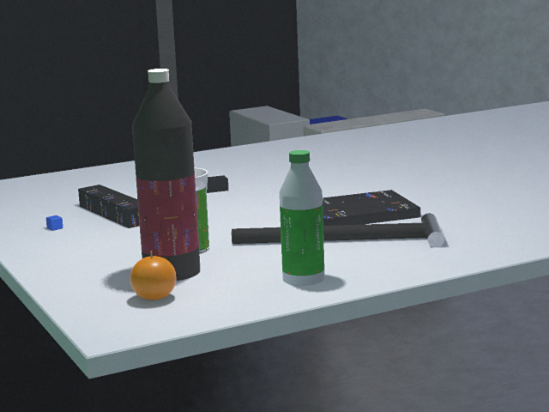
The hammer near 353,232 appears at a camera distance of 6 feet.
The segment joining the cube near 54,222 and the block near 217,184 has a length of 1 foot.
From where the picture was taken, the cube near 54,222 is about 6 feet away.
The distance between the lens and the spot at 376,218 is 6 feet.
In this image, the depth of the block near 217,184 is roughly 7 feet.
